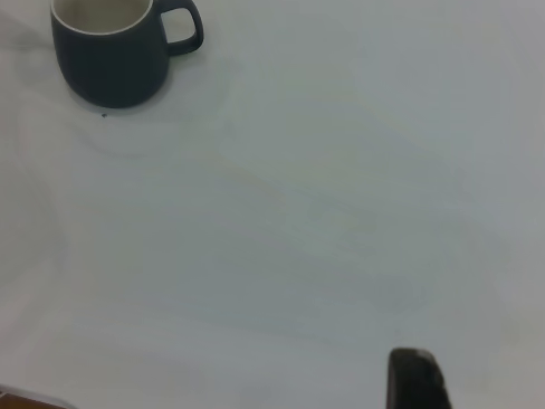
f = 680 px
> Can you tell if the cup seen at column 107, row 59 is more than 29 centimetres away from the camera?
yes
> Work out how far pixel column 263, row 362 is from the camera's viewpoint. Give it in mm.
482 millimetres
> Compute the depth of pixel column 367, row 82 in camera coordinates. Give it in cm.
62.2 centimetres
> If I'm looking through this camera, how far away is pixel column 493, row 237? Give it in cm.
54.0 centimetres
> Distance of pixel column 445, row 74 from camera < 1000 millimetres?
yes
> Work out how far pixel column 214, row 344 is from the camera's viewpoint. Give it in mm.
488 millimetres
